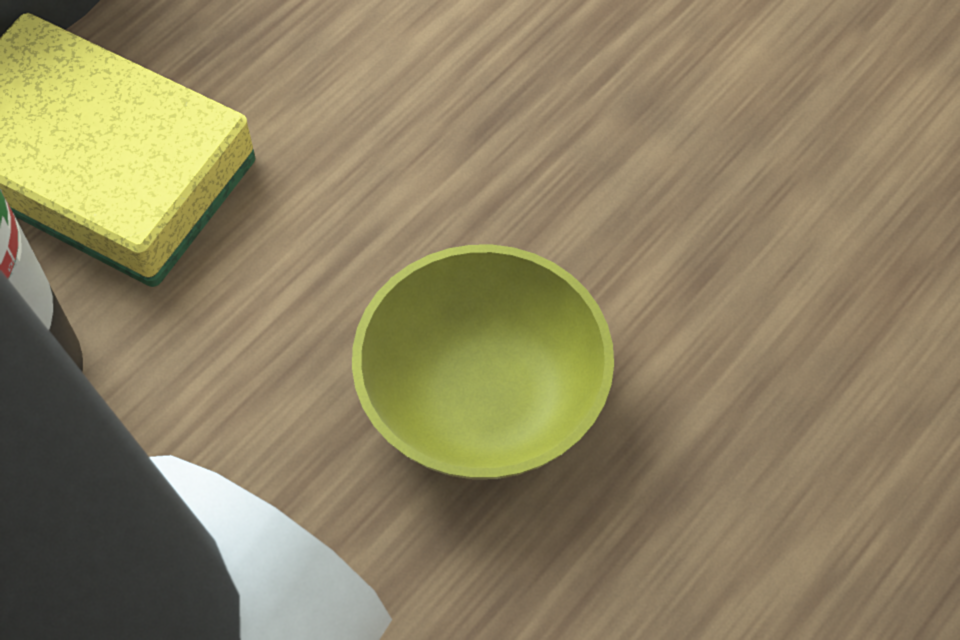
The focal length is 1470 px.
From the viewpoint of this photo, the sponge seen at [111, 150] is 20.2 inches away.
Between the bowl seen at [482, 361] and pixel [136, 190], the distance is 5.2 inches.
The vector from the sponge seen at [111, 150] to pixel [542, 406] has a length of 6.9 inches.
